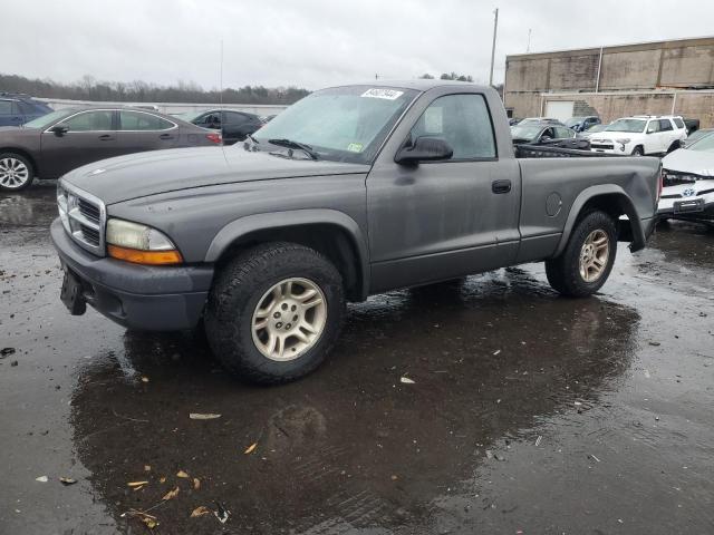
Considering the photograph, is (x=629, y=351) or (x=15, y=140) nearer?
(x=629, y=351)

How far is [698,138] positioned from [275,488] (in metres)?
10.9

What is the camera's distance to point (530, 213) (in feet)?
15.3

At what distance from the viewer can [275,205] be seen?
3312mm

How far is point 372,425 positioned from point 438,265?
1.40 m

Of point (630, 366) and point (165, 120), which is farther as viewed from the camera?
point (165, 120)

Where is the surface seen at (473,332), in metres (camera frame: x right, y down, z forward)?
(0.90, 0.50, 4.55)

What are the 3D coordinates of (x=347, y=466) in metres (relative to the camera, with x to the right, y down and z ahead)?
(-0.05, 0.95, 2.81)

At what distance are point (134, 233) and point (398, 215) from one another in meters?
1.63

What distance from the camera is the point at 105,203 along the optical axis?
124 inches

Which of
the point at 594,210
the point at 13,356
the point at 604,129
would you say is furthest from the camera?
the point at 604,129

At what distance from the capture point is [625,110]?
45.8 metres

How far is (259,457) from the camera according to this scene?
2.84 metres

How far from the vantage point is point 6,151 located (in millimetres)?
9859

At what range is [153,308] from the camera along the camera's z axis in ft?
10.0

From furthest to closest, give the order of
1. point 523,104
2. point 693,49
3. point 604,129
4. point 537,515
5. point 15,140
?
point 523,104
point 693,49
point 604,129
point 15,140
point 537,515

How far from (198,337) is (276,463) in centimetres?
163

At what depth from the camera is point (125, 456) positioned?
9.23 ft

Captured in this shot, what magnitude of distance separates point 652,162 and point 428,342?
120 inches

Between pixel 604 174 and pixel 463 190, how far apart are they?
1.75m

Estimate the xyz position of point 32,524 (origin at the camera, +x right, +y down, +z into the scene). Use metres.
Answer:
(-1.29, 1.02, 2.34)

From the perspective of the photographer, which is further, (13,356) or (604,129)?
(604,129)

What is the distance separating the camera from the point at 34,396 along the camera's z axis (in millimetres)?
3314
